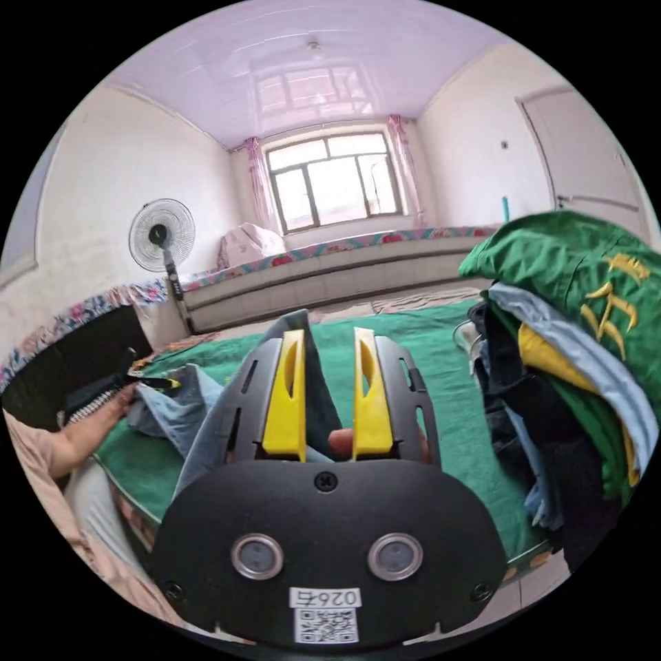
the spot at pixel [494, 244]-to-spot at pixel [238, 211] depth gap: 10.1 feet.
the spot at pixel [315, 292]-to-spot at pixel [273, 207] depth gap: 5.7 feet.
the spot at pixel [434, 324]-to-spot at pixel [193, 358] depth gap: 0.9 feet.
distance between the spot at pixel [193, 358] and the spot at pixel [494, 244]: 4.7 feet.
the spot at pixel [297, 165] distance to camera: 11.3 feet.
